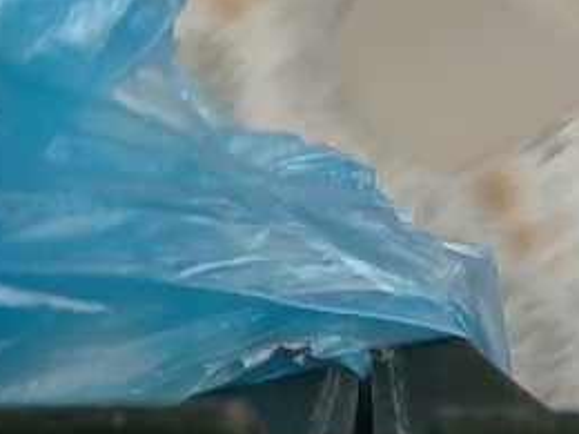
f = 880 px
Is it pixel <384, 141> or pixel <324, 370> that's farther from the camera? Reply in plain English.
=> When pixel <384, 141> and pixel <324, 370> are compared by camera distance, the farther is pixel <384, 141>.
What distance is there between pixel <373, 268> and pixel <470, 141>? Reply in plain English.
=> The vector from pixel <373, 268> to pixel <470, 141> has a length of 49.7 cm.
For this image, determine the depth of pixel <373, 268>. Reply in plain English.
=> The depth of pixel <373, 268> is 12.8 cm.
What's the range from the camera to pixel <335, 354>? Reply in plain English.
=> The distance between the camera and pixel <335, 354> comes out to 9.5 cm.
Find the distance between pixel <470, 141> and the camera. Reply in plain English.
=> The distance from the camera to pixel <470, 141> is 60.7 cm.
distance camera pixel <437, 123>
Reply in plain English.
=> The z-distance from the camera to pixel <437, 123> is 59.7 cm.
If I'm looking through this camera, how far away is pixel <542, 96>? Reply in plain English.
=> Pixel <542, 96> is at a depth of 53.6 cm.
